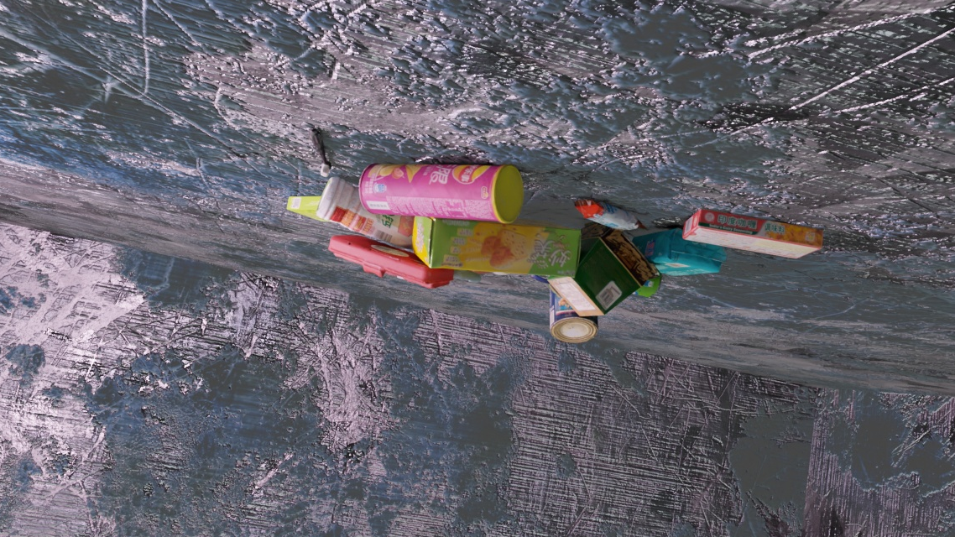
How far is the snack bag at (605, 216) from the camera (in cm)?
103.1
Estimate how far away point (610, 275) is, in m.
1.075
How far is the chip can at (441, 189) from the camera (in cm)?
97.9
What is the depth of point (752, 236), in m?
0.980
